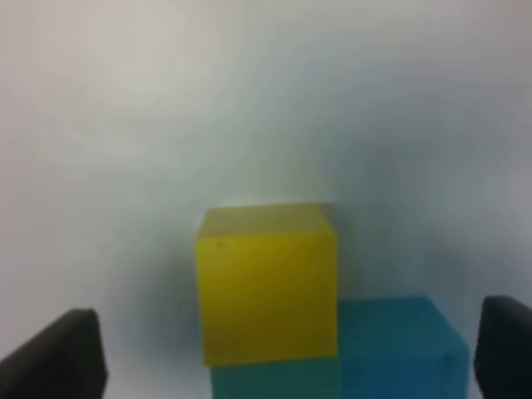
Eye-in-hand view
- If someone said the yellow cube seen at x=267, y=258 is to the right of the sky blue block seen at x=401, y=352 in this photo, would they be wrong?
A. no B. yes
- B.
- Which side of the teal-green cube seen at x=312, y=378 would I tap, right or left as seen in the image, to move it farther from the sky blue block seen at x=401, y=352?
A. right B. left
- A.
